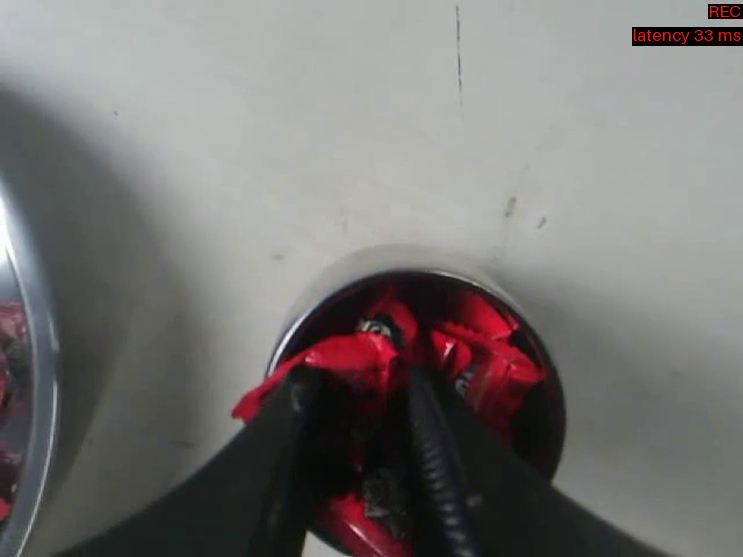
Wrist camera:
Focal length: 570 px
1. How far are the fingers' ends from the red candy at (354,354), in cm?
1.2
